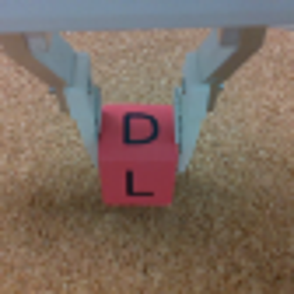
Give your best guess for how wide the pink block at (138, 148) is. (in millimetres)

33 millimetres.

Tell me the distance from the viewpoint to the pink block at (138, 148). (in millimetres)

159 millimetres.

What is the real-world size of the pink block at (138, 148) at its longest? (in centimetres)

5.0 centimetres.

